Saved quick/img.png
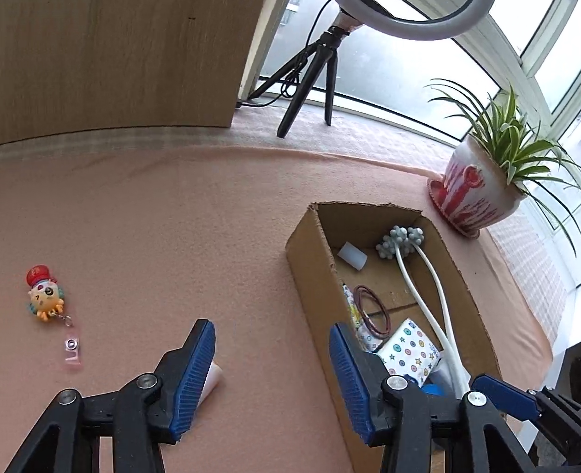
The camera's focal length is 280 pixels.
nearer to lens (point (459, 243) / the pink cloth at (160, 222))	The pink cloth at (160, 222)
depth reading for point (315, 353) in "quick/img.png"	0.222m
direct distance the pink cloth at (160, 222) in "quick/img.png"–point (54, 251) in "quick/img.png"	0.105m
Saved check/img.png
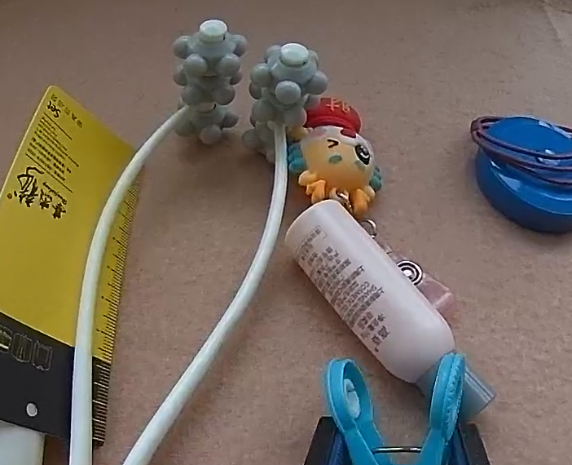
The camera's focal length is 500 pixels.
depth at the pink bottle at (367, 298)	0.126m
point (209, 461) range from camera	0.119m
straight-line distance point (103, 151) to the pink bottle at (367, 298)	0.095m
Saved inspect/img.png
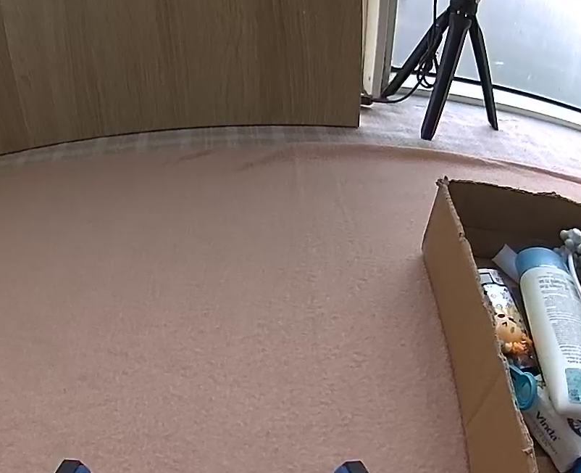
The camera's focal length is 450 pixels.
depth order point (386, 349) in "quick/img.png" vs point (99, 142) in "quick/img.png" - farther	Point (99, 142) in "quick/img.png"
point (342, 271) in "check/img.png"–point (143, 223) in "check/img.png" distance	0.071m
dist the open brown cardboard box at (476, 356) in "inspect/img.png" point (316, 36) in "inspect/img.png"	0.357m
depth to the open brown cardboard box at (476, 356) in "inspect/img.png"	0.215m
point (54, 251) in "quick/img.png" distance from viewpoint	0.180m
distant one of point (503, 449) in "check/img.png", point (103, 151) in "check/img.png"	Point (103, 151) in "check/img.png"
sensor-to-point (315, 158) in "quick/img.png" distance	0.401m
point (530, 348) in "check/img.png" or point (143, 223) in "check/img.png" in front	Point (530, 348) in "check/img.png"
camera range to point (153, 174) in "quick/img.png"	0.272m
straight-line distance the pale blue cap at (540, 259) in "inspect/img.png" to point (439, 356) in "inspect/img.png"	0.101m
